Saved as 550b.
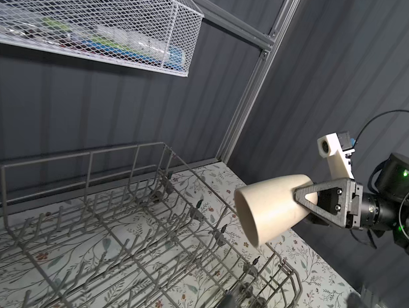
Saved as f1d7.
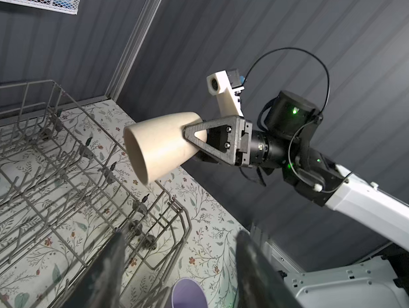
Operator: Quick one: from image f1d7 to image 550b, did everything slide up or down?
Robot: down
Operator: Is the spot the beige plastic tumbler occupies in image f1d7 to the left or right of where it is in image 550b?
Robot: left
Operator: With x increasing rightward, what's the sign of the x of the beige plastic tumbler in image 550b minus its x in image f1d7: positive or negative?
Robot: positive
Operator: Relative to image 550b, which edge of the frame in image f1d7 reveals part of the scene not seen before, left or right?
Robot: right
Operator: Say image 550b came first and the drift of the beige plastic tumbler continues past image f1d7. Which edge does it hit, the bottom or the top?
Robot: the top
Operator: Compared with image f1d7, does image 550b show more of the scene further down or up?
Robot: up
